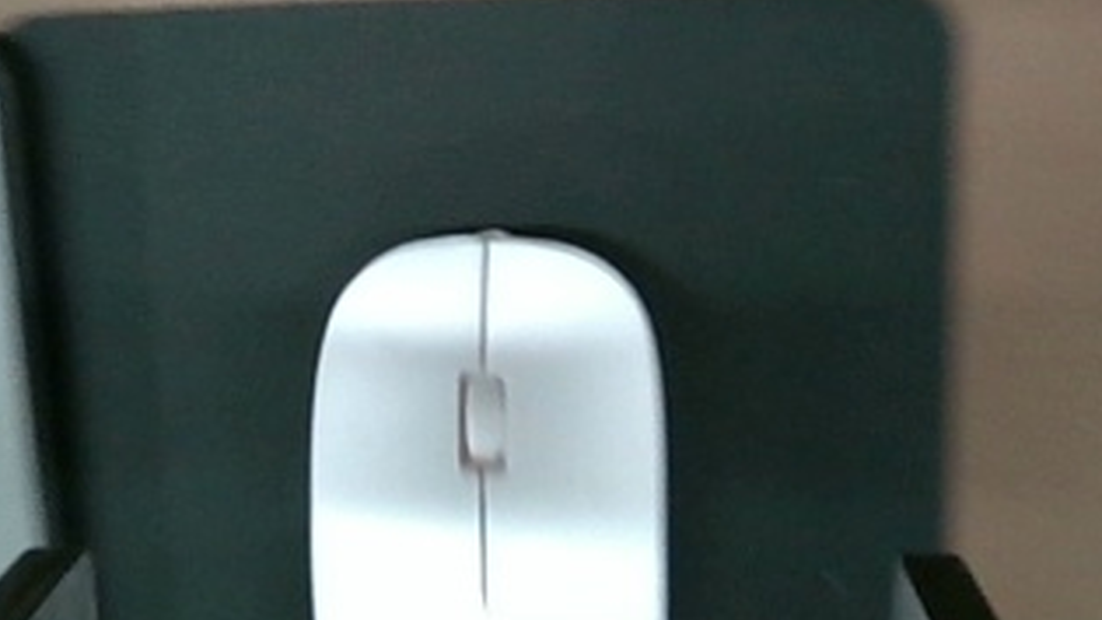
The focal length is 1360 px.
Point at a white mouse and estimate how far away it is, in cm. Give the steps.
Location: (484, 411)
Endpoints: (313, 542), (662, 542)
Apparent size = 662 − 313 = 349 px
Actual size ≈ 5.7 cm
Depth = focal length × actual size ÷ apparent size = 1360 × 5.7 ÷ 349 = 22.2 cm
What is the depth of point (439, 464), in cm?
21.7
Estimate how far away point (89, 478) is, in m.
0.232
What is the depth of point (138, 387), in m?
0.228
